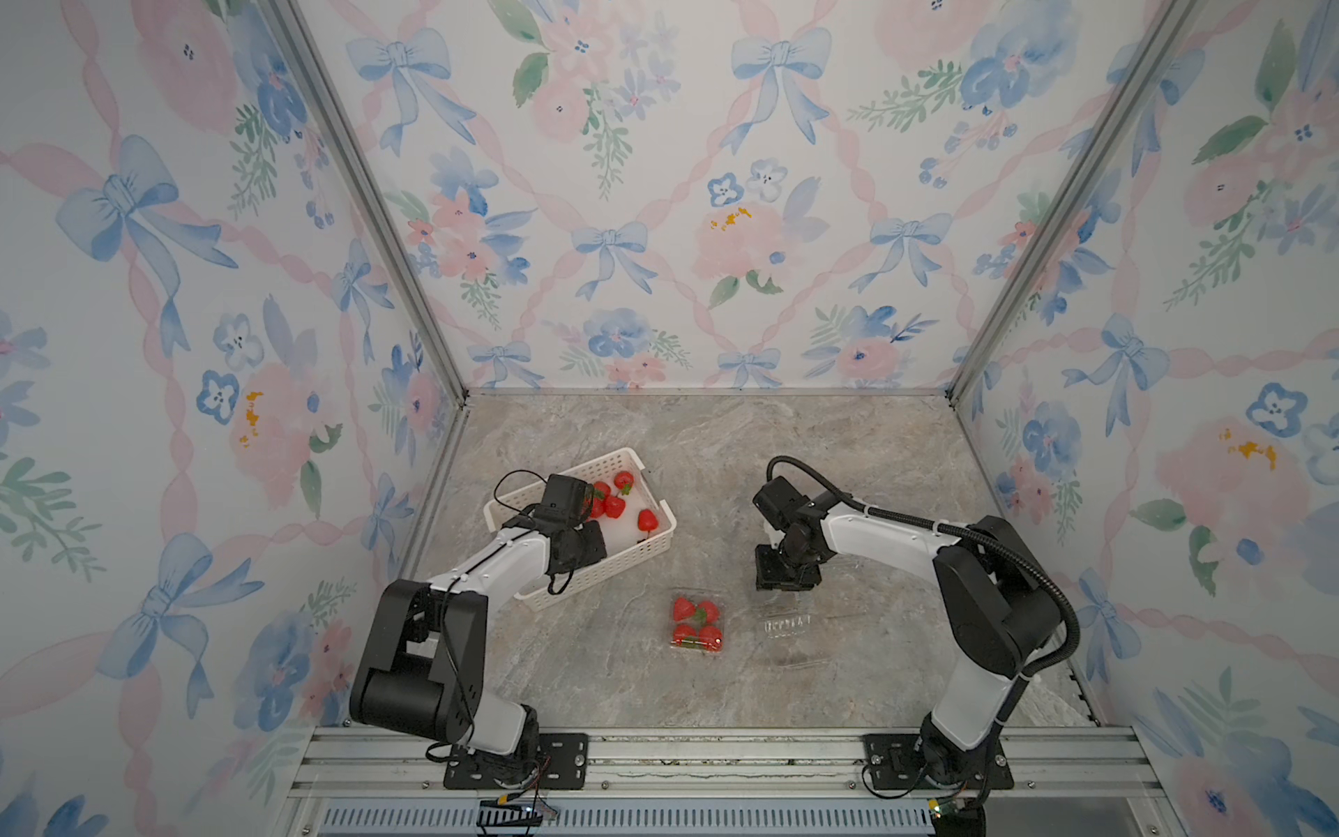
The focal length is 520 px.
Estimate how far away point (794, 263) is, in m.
1.020
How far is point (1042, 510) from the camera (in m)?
0.988
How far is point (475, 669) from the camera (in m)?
0.468
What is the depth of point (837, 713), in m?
0.806
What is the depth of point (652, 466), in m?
1.107
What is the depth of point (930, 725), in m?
0.663
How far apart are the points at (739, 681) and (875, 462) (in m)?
0.551
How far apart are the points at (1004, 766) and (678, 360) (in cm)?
93.2
